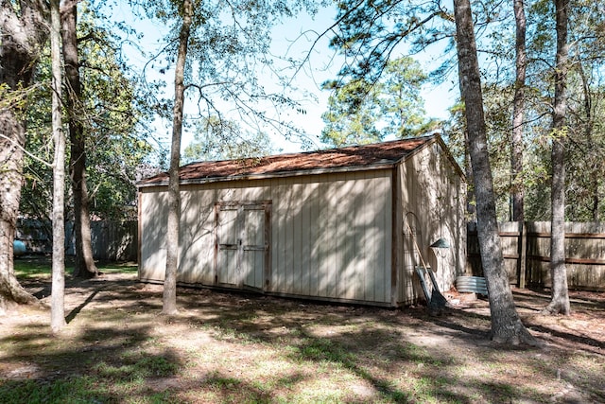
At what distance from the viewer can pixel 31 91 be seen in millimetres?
5492

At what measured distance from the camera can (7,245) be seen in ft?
22.0

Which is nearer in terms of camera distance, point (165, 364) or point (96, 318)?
point (165, 364)

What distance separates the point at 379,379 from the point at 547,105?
6.26 m

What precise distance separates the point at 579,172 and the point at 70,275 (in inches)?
555

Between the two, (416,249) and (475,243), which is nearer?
(416,249)

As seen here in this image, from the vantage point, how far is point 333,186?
27.7 feet

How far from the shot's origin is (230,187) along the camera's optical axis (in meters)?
10.0

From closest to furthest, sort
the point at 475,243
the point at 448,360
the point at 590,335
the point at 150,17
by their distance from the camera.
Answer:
the point at 448,360 → the point at 590,335 → the point at 150,17 → the point at 475,243

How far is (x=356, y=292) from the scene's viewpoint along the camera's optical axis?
799 centimetres

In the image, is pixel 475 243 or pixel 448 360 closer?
pixel 448 360

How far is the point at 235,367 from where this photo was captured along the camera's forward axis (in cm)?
455

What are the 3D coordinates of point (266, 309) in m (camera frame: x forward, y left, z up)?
(7.99, 0.68, -2.01)

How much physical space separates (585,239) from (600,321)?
3.72 m

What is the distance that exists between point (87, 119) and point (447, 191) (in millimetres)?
7603

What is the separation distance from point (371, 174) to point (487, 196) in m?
2.53

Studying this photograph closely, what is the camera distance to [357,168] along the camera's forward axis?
799cm

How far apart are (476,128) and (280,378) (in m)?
4.17

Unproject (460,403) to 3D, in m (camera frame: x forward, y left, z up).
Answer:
(3.67, -1.36, -1.73)

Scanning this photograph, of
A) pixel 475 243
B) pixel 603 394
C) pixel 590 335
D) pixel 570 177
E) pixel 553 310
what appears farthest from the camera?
pixel 570 177

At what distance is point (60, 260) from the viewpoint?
5793 millimetres

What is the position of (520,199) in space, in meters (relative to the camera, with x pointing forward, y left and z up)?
(13.12, -6.68, 0.09)

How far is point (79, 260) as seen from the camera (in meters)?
12.2
